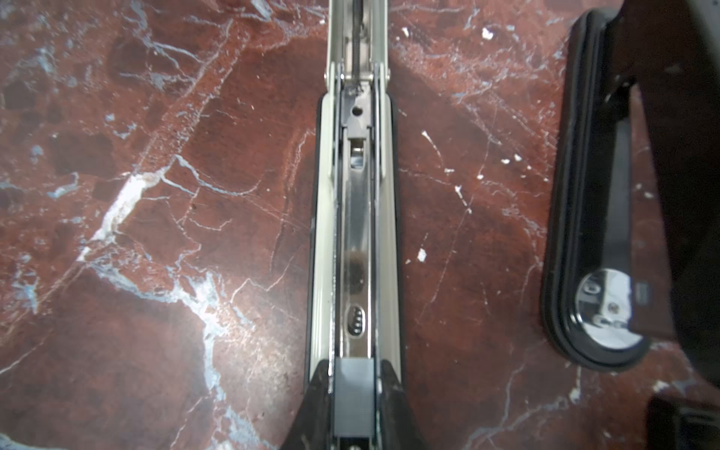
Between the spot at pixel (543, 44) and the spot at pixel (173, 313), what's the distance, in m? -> The distance is about 0.218 m.
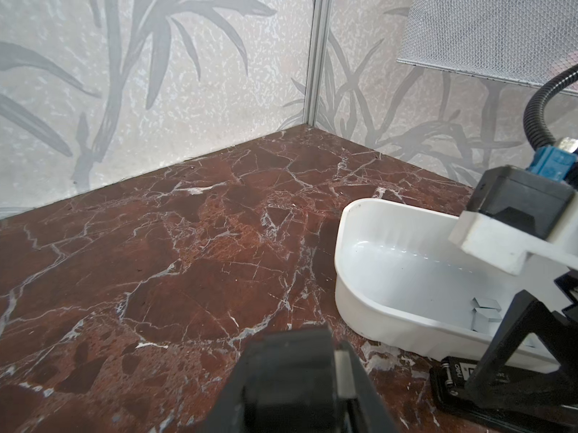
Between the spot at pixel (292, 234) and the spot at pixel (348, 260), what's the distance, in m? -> The distance is about 0.088 m.
